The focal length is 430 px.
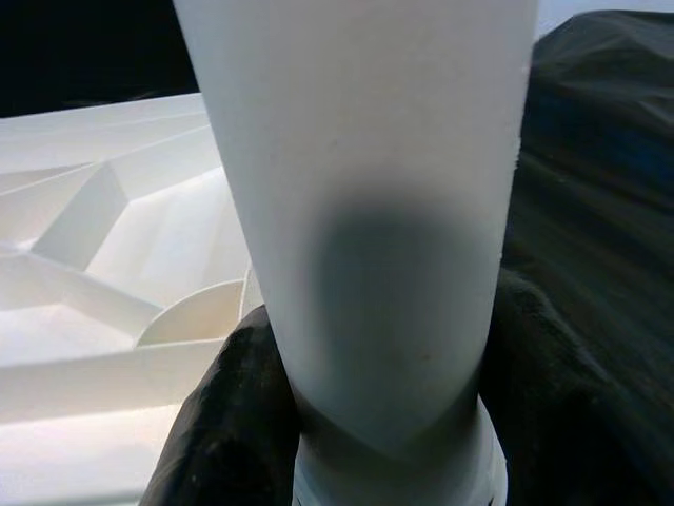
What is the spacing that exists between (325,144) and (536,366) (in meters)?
0.042

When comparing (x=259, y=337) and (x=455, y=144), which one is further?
(x=259, y=337)

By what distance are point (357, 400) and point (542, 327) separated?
30mm

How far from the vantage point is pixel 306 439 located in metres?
0.073

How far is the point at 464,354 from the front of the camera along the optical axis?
0.061m

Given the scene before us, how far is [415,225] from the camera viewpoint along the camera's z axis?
5.2 centimetres

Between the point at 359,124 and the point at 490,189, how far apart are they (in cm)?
1.9

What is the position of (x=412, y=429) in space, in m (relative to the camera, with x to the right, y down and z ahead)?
(0.011, 0.027, 0.064)

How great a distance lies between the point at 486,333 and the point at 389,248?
0.025 metres

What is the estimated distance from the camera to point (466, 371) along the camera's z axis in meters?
0.063

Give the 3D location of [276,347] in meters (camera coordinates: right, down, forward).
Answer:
(-0.010, 0.016, 0.069)

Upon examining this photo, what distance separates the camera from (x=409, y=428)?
0.064 meters

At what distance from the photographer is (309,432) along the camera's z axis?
2.84 inches

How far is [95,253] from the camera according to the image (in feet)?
0.807

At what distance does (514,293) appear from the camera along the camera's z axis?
0.072 meters

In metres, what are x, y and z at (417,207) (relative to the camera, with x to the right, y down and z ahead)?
(0.010, -0.005, 0.051)

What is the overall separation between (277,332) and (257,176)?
2.4 cm

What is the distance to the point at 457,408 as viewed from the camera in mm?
66
